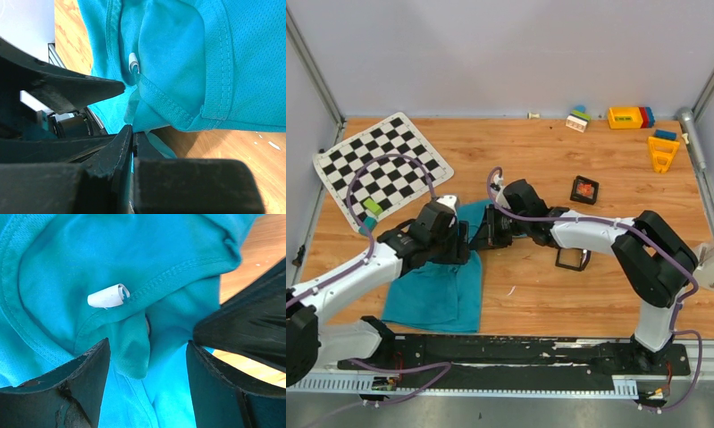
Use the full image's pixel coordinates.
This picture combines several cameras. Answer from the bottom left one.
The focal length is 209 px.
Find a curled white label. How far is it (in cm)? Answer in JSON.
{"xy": [108, 297], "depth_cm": 13.4}
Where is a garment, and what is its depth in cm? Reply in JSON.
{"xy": [63, 261], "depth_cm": 14.7}
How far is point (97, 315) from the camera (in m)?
0.153
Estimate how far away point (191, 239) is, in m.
0.124
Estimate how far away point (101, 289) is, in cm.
14.9
